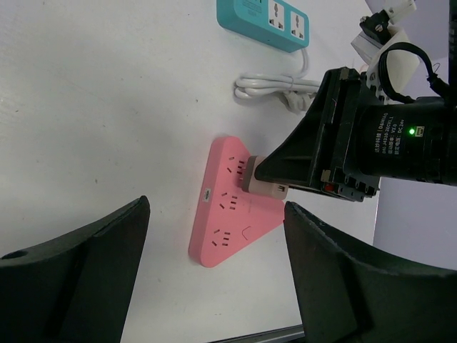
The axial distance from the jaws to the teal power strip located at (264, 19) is 29.3 centimeters.
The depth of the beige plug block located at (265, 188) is 28.6 centimeters.
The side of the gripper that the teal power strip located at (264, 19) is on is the right.
